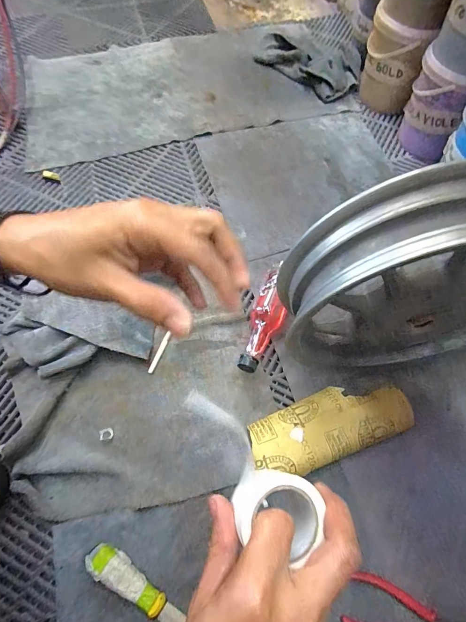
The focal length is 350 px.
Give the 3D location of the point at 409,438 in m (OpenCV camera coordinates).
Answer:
(0.262, 0.189, 0.488)

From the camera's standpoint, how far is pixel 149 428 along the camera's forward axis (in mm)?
508

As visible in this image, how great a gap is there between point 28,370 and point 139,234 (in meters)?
0.450

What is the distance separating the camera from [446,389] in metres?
0.521

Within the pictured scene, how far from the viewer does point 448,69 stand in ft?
2.108

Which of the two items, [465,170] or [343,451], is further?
[343,451]

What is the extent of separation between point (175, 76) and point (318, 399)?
848 mm

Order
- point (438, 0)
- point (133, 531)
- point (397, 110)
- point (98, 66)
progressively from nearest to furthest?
point (133, 531), point (438, 0), point (397, 110), point (98, 66)

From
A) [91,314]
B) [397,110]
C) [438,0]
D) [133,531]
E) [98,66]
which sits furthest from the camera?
[98,66]

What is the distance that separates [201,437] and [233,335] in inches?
6.56

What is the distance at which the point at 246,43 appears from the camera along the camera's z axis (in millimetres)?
967

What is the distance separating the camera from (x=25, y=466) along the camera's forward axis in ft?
1.576

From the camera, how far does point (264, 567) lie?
17.8 cm

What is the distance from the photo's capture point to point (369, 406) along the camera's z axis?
47.8 cm

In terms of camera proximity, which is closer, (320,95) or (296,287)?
(296,287)

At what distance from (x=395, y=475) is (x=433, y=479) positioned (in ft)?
0.177

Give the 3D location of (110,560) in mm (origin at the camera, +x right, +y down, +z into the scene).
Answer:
(-143, 300, 417)

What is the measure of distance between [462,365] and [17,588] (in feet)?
2.262

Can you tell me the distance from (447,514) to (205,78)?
3.334 feet

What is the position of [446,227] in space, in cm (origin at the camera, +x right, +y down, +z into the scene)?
(18.2, -6.9, 28.8)

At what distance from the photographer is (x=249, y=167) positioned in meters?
0.728

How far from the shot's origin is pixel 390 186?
0.311 metres

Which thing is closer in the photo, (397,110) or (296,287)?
(296,287)
